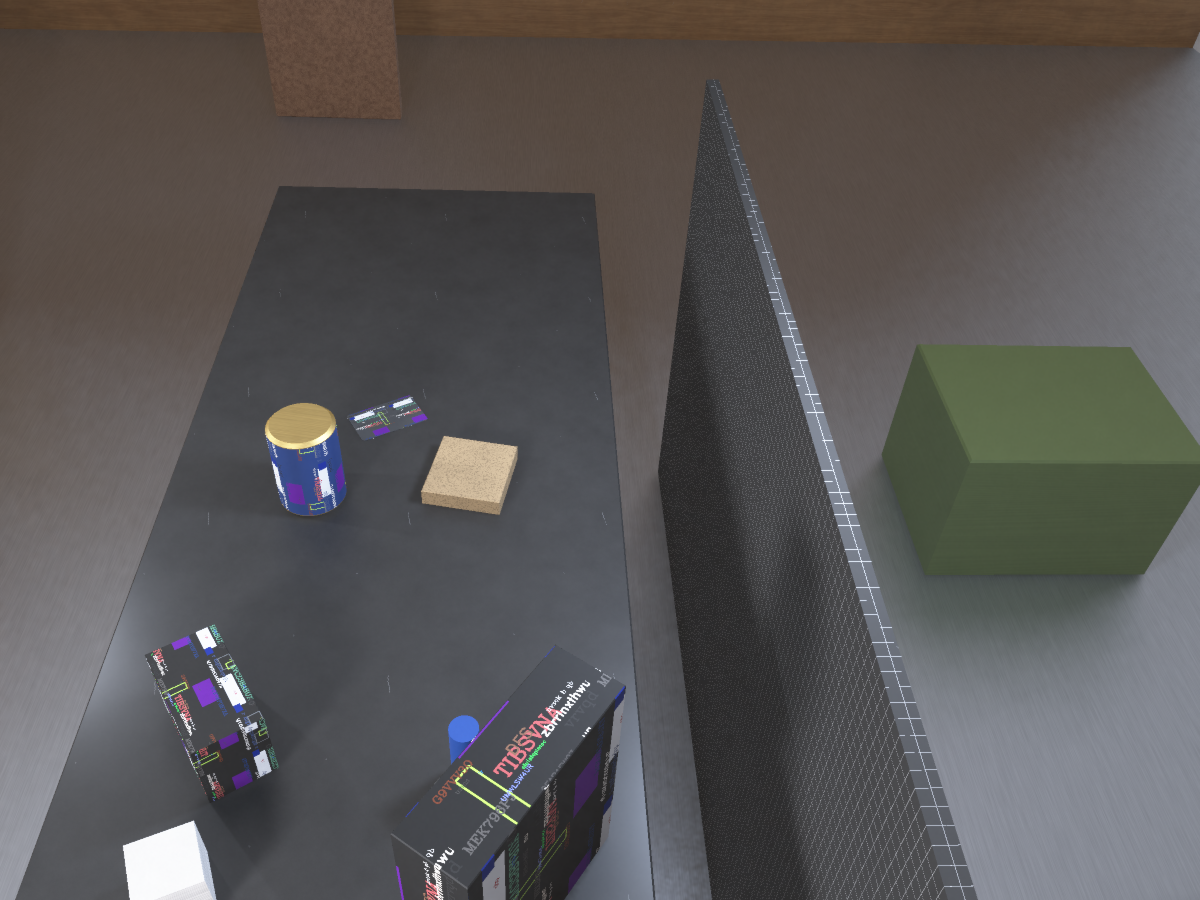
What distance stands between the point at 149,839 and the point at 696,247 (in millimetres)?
1210

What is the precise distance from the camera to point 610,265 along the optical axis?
2.778 meters

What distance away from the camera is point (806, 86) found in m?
3.714

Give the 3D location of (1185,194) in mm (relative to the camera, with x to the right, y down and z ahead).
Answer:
(1842, -804, 3250)

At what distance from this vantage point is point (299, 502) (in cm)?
113.9

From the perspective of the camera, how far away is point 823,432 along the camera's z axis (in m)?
1.010

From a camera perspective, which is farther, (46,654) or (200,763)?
(46,654)

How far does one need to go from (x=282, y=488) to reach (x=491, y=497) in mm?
229

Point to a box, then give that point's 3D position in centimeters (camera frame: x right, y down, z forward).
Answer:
[521, 794], at (-5.2, 22.6, 67.8)

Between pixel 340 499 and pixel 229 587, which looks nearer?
pixel 229 587

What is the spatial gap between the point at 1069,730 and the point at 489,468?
1189 mm

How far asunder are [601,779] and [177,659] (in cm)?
39.9

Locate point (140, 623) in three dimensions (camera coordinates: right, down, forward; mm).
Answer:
(-462, 175, 1039)

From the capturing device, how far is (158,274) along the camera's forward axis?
2638mm

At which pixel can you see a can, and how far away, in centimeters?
[306, 459], 109.7 centimeters

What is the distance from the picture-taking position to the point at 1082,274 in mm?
2868

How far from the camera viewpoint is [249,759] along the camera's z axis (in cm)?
89.8

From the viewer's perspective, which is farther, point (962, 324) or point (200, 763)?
point (962, 324)

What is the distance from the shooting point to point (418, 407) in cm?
130.4
